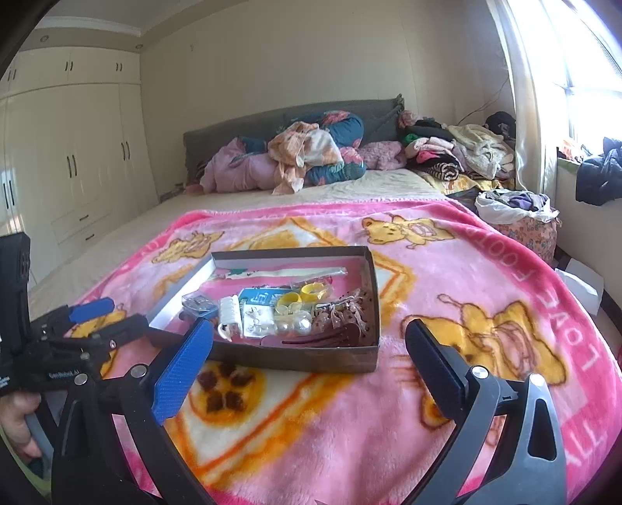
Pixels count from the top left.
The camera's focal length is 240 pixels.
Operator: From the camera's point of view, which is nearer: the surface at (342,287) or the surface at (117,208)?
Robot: The surface at (342,287).
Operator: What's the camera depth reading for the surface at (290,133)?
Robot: 1.19 metres.
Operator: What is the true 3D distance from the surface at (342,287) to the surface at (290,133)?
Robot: 1.11 metres.
